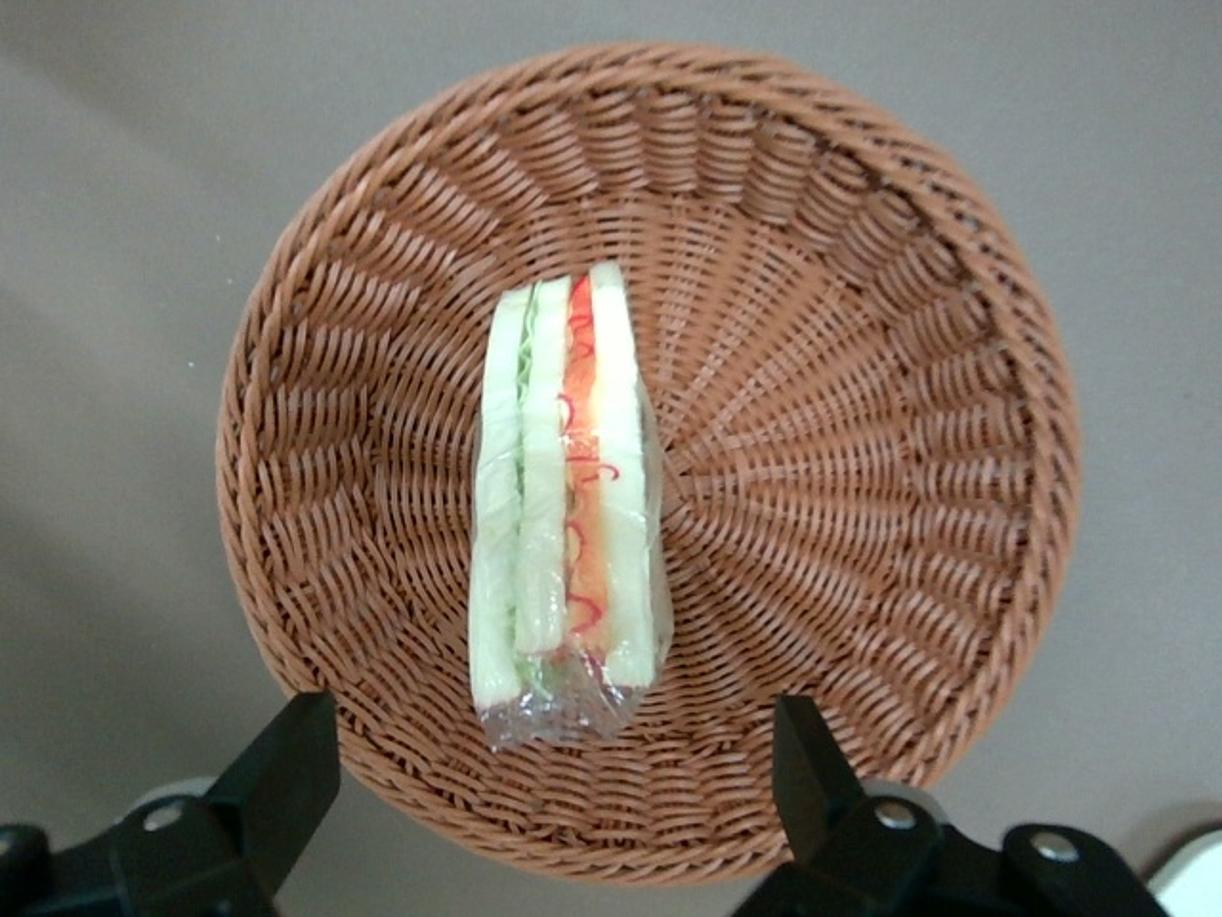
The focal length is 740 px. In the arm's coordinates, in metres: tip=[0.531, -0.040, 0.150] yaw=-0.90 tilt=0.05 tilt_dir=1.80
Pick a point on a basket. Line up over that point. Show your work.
Basket: at (854, 371)
Where the gripper would land: (571, 664)
Error right in the image ~ 0.098 m
Error up in the image ~ 0.070 m
Image right, in the arm's axes = (cos(yaw), sin(yaw)) = (cos(-0.90), sin(-0.90)) = (0.622, -0.783)
Image up, in the arm's axes = (-sin(yaw), cos(yaw)) = (0.783, 0.622)
Move = error right * image right + error up * image up = 0.098 * (0.622, -0.783) + 0.070 * (0.783, 0.622) = (0.116, -0.033) m
Goal = tip + move = (0.531, -0.040) + (0.116, -0.033) = (0.647, -0.073) m
Length of the move = sqrt(0.116**2 + (-0.033)**2) = 0.121 m
Lined up to begin with (within 0.02 m)? 0.121 >= 0.02, so no
